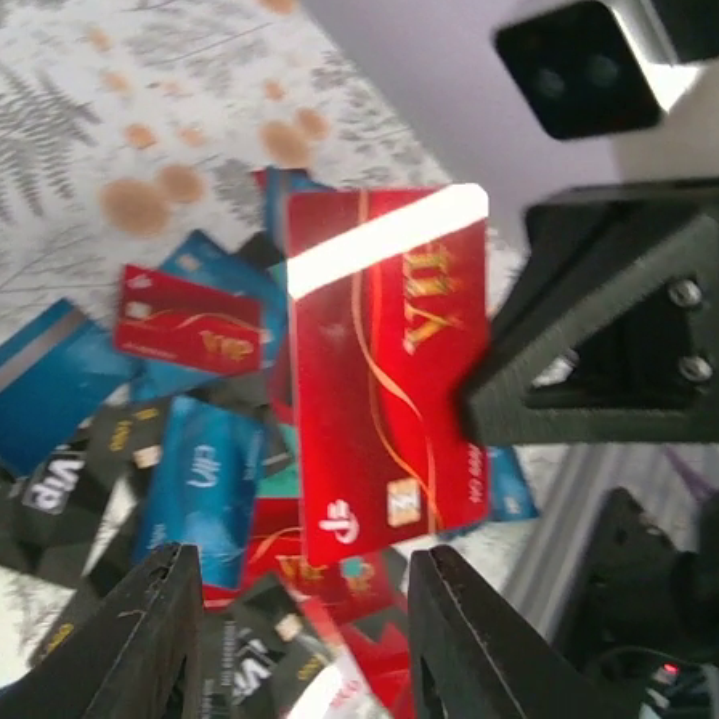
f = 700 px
Need depth of the blue card located at 199,506 from the camera.
Options: 8 in | 13 in
Answer:
13 in
Estimate the camera's range to the red VIP card located at 190,324.
Options: 30 in | 15 in
Answer:
15 in
Find the real distance, not the image one, between the red VIP card located at 190,324 and the blue card located at 199,506.
Options: 4 in | 3 in
Answer:
4 in
